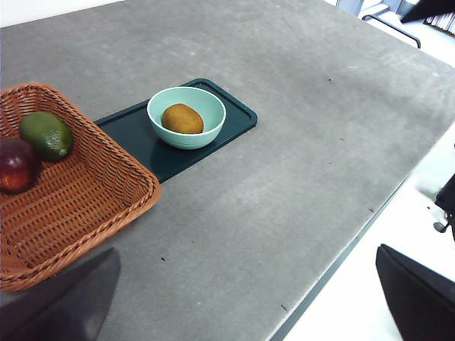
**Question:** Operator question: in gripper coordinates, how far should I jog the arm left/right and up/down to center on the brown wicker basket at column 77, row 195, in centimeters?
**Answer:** 23 left and 12 down

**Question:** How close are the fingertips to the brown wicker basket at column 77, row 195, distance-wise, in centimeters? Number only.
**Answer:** 41

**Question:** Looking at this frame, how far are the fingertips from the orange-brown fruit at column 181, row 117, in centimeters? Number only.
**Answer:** 44

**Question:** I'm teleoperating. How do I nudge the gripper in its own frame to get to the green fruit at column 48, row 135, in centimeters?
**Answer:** 26 left, 4 down and 34 forward

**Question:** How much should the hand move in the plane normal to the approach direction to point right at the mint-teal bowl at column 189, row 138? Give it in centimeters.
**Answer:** 9 left and 6 down

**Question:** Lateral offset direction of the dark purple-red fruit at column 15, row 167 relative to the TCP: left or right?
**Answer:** left

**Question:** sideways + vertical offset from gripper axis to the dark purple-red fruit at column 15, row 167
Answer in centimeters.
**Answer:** 28 left and 7 down

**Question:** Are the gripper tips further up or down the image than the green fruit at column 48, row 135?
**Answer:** down

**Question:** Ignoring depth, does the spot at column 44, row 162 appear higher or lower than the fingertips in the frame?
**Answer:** higher

